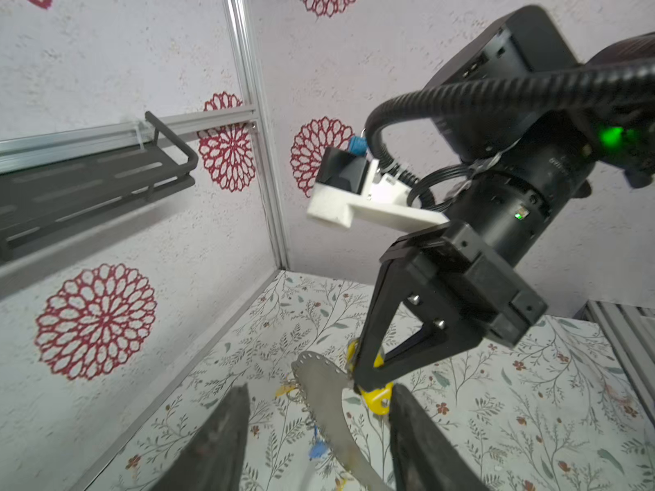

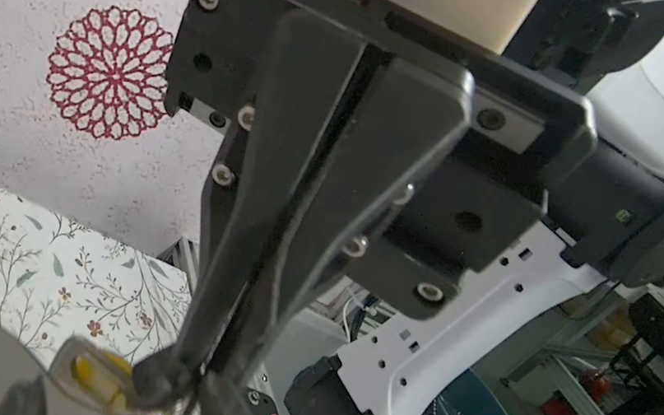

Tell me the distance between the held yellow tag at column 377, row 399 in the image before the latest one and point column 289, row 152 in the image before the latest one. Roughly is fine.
Around 64 centimetres.
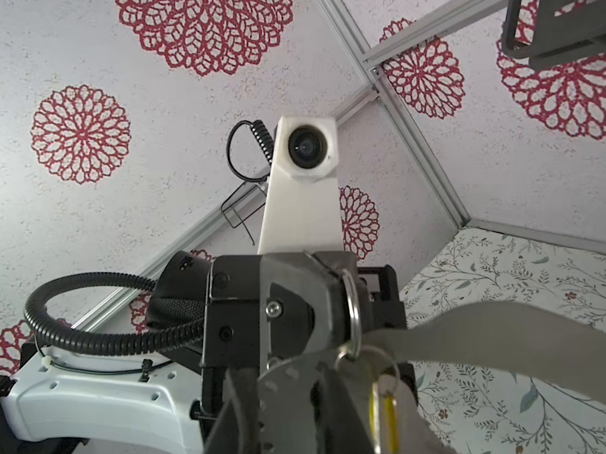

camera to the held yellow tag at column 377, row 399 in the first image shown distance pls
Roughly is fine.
Looks like 19 centimetres.
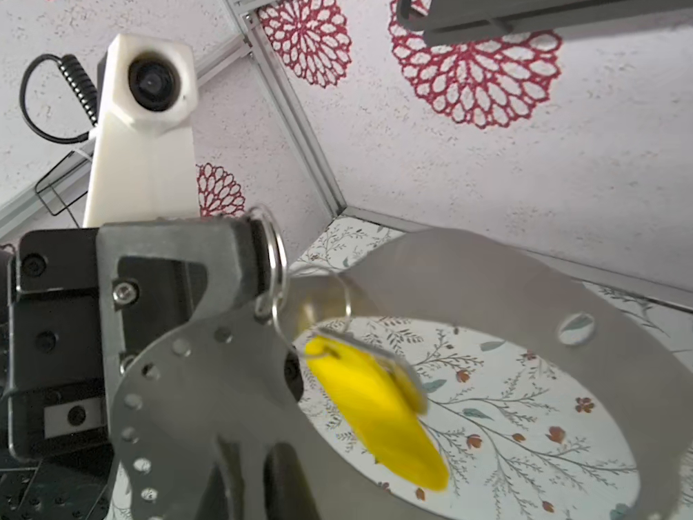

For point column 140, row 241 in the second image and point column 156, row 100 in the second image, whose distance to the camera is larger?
Point column 140, row 241 in the second image, by depth.
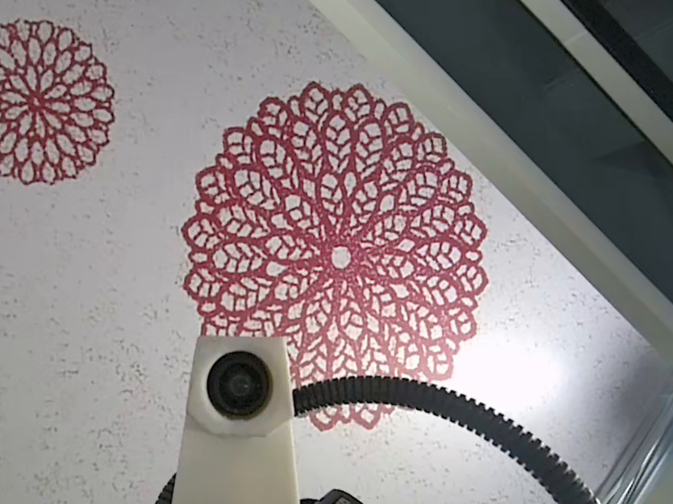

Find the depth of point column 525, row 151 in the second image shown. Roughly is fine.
Roughly 16 centimetres from the viewpoint.
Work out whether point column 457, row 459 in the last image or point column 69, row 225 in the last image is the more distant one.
Point column 457, row 459 in the last image is deeper.
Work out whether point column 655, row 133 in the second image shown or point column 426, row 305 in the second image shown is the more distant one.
Point column 655, row 133 in the second image shown is further.
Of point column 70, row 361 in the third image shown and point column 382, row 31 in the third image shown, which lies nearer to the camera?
The nearer one is point column 70, row 361 in the third image shown.
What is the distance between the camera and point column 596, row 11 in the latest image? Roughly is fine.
The depth is 192 centimetres.
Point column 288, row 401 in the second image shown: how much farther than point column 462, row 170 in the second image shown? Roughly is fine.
39 centimetres, approximately.
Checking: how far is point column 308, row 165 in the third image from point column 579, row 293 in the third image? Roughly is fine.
That's roughly 57 centimetres.
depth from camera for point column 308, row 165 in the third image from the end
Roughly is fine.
Maybe 20 centimetres.
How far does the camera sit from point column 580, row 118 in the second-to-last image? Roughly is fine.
Depth: 53 centimetres.
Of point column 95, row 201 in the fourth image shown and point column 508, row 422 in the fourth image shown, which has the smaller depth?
Point column 95, row 201 in the fourth image shown sits closer.
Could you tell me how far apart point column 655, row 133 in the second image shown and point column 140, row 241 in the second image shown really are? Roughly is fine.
They're about 59 centimetres apart.
